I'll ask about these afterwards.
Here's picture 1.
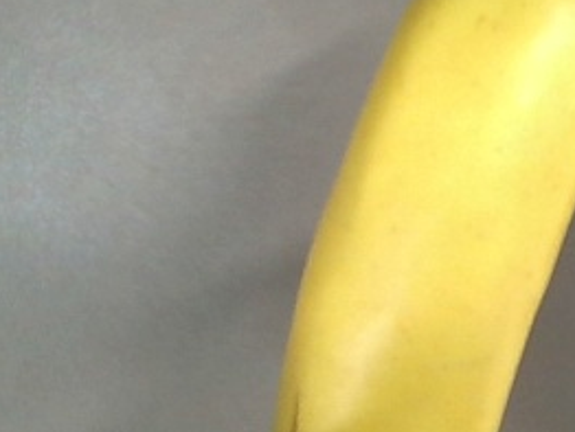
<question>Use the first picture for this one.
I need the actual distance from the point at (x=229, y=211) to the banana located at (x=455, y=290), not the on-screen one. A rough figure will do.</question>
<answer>Somewhere around 13 cm.</answer>
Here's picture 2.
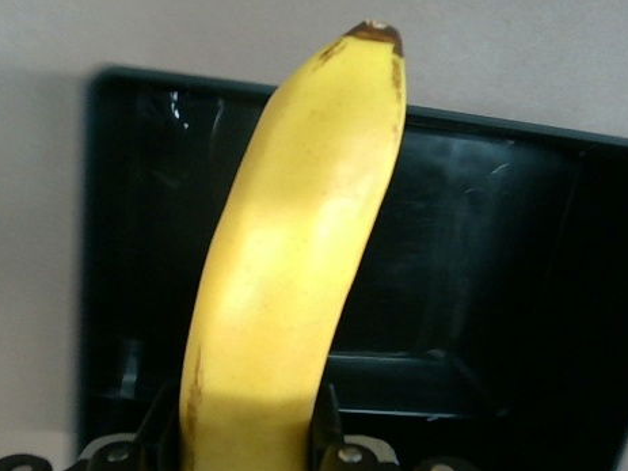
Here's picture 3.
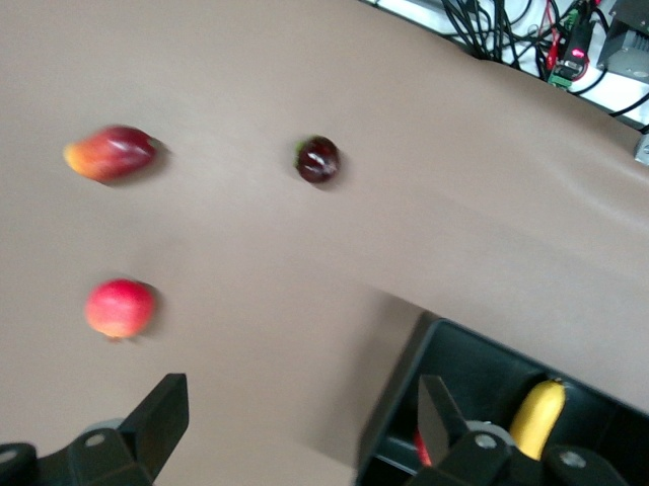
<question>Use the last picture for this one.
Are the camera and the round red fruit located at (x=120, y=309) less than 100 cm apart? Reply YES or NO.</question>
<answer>YES.</answer>
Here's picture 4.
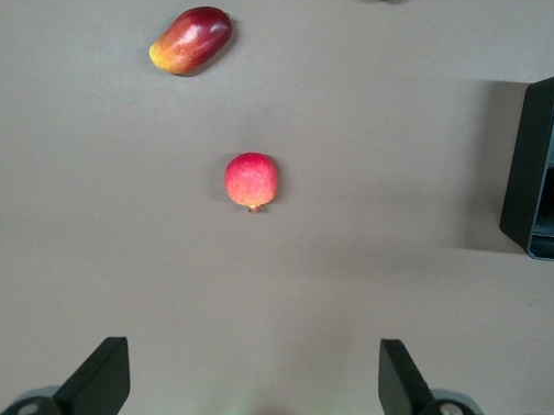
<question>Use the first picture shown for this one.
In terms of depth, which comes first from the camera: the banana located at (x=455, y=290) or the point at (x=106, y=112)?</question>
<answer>The banana located at (x=455, y=290).</answer>
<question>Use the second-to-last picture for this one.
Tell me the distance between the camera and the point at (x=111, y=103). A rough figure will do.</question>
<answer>Estimated at 56 cm.</answer>
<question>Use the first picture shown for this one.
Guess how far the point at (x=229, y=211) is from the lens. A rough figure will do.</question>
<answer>24 cm from the camera.</answer>
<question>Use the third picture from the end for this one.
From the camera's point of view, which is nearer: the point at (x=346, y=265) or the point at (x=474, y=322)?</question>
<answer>Should be the point at (x=346, y=265).</answer>
